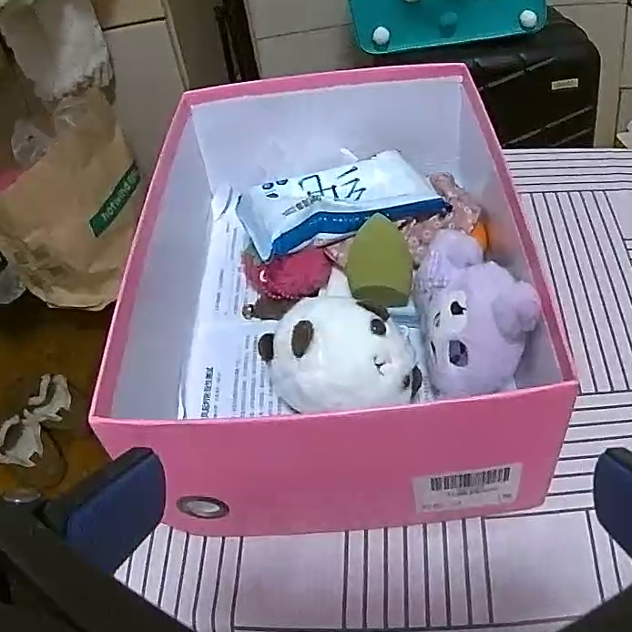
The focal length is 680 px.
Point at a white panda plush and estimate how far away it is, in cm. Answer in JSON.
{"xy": [336, 352], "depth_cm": 34.3}
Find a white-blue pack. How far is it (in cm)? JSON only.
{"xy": [310, 208], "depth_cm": 41.5}
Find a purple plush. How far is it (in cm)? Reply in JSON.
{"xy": [478, 315], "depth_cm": 33.6}
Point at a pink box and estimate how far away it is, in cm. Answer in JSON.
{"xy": [376, 467], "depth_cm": 29.2}
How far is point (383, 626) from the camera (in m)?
0.303
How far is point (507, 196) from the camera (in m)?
0.369
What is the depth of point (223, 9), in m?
1.335
